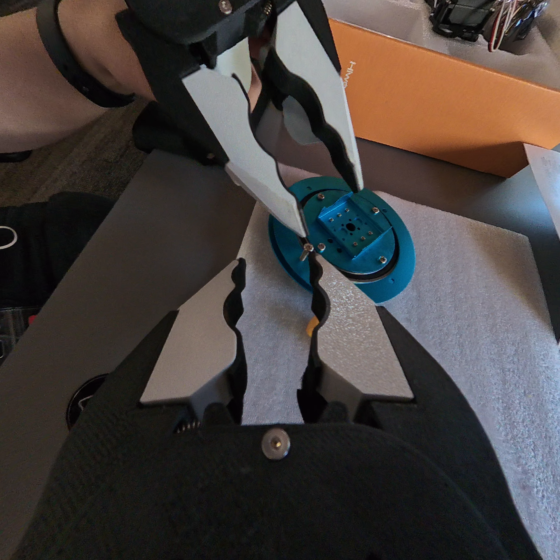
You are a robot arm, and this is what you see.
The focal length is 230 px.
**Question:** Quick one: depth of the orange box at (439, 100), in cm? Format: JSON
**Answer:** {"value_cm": 22.6}

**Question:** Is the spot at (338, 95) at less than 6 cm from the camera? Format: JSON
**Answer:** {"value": false}

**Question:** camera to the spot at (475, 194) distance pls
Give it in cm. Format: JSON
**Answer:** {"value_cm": 26.5}

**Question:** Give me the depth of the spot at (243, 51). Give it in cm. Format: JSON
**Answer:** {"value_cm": 13.7}

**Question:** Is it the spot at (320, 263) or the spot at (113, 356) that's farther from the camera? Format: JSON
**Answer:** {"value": "spot at (113, 356)"}

